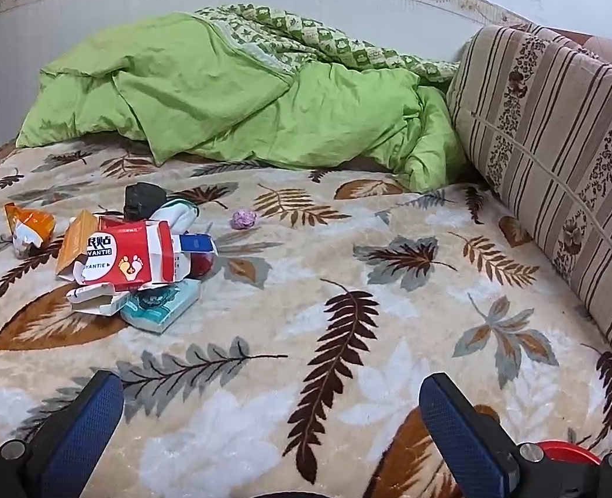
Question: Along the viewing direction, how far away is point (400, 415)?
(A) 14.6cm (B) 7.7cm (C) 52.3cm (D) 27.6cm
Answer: (D) 27.6cm

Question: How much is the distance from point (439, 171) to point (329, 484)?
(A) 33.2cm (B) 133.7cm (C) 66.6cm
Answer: (C) 66.6cm

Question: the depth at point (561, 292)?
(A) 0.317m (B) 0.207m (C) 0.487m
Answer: (C) 0.487m

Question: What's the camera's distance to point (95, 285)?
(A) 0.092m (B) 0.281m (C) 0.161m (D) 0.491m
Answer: (B) 0.281m

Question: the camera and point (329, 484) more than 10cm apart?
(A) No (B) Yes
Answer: (B) Yes

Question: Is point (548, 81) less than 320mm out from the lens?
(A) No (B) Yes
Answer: (A) No

